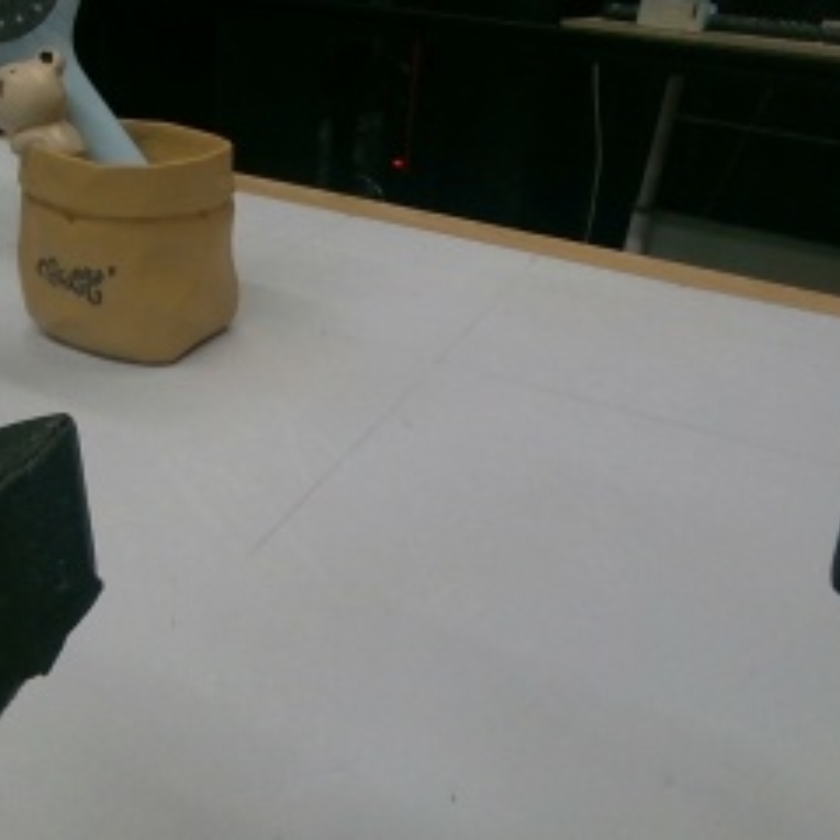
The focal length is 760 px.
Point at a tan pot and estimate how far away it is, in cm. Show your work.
Position in the image: (127, 278)
Edge pixels: (19, 243), (229, 243)
Apparent size = 229 - 19 = 210 px
Physical size ~ 7.8 cm
Distance = focal length * physical size / apparent size = 760 * 7.8 / 210 = 28.2 cm
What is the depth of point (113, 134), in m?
0.279
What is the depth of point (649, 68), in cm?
102.7
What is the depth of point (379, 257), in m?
0.416
